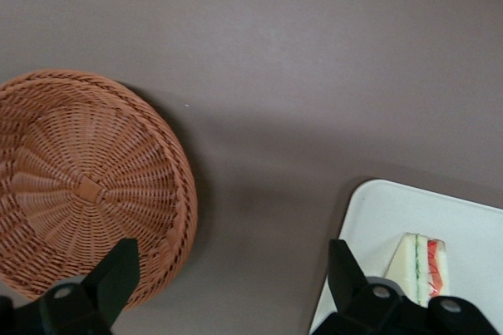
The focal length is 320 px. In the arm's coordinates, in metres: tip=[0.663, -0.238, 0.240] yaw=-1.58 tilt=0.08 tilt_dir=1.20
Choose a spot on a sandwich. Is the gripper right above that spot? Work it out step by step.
Sandwich: at (420, 264)
Where the gripper would land: (263, 156)
Error right in the picture ≈ 0.184 m
Error up in the picture ≈ -0.127 m
Picture right, in the arm's axes = (cos(yaw), sin(yaw)) = (cos(-1.58), sin(-1.58)) = (-0.009, -1.000)
Picture up, in the arm's axes = (-sin(yaw), cos(yaw)) = (1.000, -0.009)
Move = error right · picture right + error up · picture up = 0.184 · (-0.009, -1.000) + (-0.127) · (1.000, -0.009) = (-0.129, -0.183) m
Goal = tip + move = (0.663, -0.238) + (-0.129, -0.183) = (0.534, -0.421) m
Length of the move = √((-0.129)² + (-0.183)²) = 0.224 m
Lined up (within 0.02 m)? 0.224 ≥ 0.02, so no
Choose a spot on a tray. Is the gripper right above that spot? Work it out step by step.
Tray: at (457, 219)
Where the gripper would land: (263, 156)
Error right in the picture ≈ 0.235 m
Error up in the picture ≈ -0.079 m
Picture right, in the arm's axes = (cos(yaw), sin(yaw)) = (cos(-1.58), sin(-1.58)) = (-0.009, -1.000)
Picture up, in the arm's axes = (-sin(yaw), cos(yaw)) = (1.000, -0.009)
Move = error right · picture right + error up · picture up = 0.235 · (-0.009, -1.000) + (-0.079) · (1.000, -0.009) = (-0.081, -0.234) m
Goal = tip + move = (0.663, -0.238) + (-0.081, -0.234) = (0.582, -0.472) m
Length of the move = √((-0.081)² + (-0.234)²) = 0.248 m
Lined up (within 0.02 m)? 0.248 ≥ 0.02, so no
